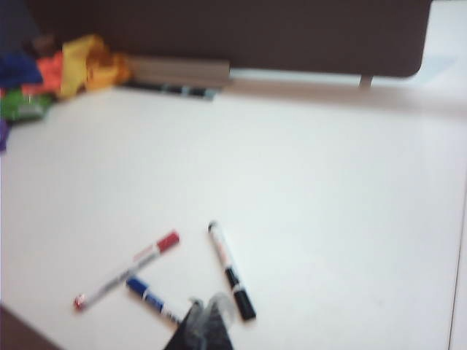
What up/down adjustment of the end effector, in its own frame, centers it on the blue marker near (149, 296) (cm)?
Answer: down: 23.2 cm
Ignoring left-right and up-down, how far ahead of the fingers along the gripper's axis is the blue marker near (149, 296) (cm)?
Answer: about 18.4 cm
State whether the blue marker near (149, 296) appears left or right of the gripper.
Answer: left
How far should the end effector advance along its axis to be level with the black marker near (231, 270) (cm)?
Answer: about 20.9 cm
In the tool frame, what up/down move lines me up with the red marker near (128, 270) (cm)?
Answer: down: 23.5 cm
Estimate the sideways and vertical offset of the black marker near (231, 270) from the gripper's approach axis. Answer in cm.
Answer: left: 0.3 cm; down: 21.7 cm
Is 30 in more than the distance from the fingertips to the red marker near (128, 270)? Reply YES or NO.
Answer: YES
